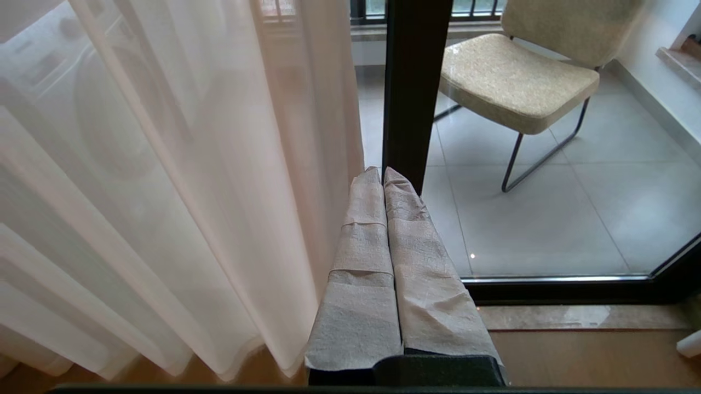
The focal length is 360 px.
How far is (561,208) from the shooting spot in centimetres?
129.6

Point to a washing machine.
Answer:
(82,109)

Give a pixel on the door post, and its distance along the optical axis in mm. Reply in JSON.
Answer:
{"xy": [413, 82], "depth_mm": 551}

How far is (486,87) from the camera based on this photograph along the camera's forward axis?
1.226m

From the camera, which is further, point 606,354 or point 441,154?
point 441,154

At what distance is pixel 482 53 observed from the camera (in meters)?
1.349

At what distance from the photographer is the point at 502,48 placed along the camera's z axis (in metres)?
1.369

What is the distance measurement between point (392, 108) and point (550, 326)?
0.904 meters

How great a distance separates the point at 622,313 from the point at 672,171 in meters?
0.667

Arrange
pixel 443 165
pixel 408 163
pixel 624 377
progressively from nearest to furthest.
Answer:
1. pixel 408 163
2. pixel 624 377
3. pixel 443 165

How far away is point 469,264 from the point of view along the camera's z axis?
119.1 cm

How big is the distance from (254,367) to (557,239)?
1068 mm

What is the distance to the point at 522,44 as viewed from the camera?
1.386 metres

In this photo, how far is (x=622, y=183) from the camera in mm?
1342

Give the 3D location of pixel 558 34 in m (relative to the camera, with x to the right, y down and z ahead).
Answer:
(0.759, -0.642, 1.278)

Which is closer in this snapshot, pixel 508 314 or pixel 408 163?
pixel 408 163

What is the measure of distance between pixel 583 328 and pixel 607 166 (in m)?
0.687

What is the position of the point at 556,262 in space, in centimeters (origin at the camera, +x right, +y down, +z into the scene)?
(68.2, 17.1, 117.2)

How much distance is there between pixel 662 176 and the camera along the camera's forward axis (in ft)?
4.403
